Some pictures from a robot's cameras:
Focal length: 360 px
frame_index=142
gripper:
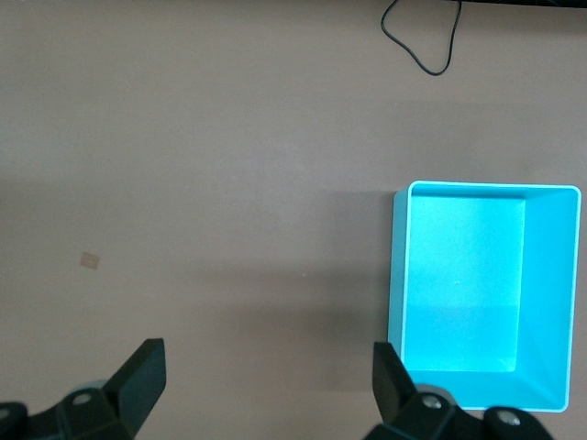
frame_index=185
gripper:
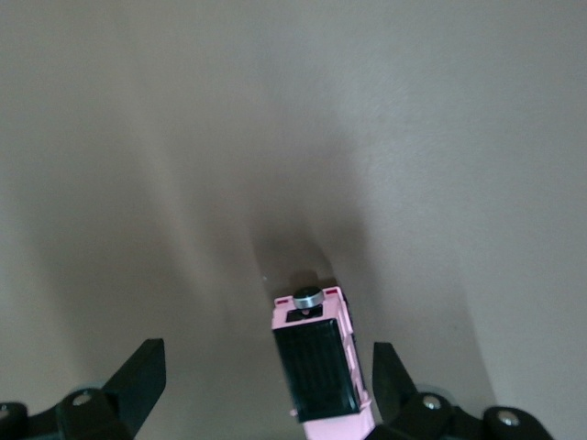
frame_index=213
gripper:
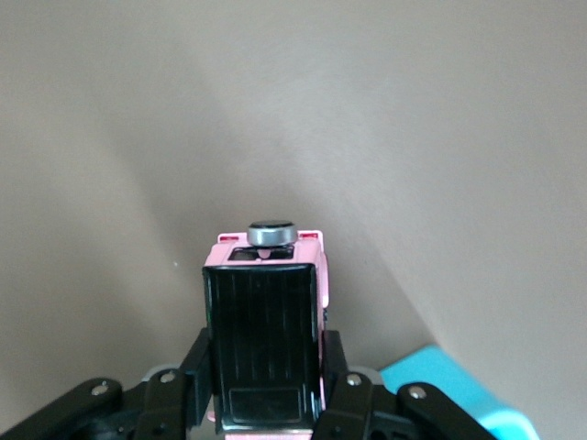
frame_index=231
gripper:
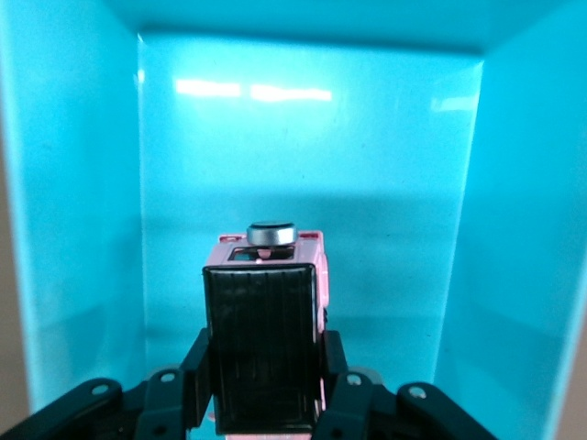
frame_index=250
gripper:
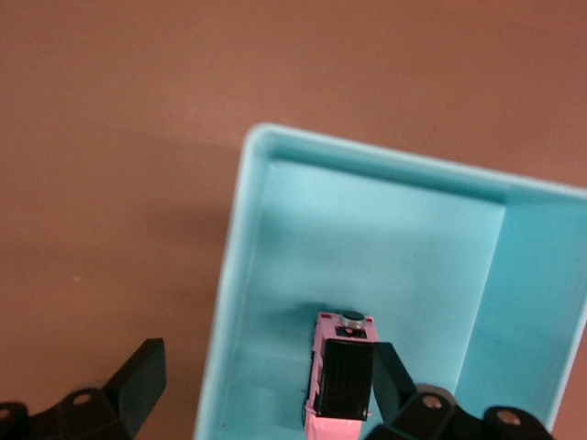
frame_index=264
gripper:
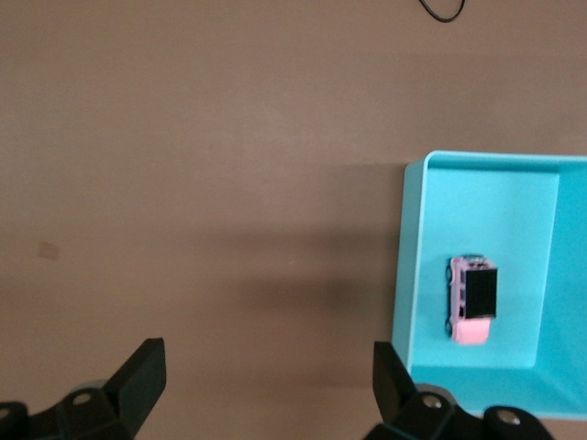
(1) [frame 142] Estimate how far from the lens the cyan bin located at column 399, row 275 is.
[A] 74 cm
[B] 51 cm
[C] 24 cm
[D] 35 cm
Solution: B
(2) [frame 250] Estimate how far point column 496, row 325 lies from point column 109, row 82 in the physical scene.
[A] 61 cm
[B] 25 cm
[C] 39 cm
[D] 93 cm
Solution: C
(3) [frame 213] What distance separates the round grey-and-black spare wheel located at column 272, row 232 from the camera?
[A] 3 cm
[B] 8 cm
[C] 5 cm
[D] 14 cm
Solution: D
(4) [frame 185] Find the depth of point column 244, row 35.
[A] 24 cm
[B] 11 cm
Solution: A
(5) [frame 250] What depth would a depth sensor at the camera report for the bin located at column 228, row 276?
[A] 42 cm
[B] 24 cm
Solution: B
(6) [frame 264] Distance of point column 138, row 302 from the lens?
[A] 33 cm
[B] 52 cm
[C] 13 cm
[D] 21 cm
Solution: B
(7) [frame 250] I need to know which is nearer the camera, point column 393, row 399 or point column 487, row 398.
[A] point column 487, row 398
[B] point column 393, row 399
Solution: B
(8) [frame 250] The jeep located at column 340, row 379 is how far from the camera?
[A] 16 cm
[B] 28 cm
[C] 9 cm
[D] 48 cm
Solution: B
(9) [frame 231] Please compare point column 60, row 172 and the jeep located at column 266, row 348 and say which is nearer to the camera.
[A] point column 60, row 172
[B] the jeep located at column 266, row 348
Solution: B
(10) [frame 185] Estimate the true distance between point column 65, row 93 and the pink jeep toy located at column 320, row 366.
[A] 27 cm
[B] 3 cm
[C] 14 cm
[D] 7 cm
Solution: A
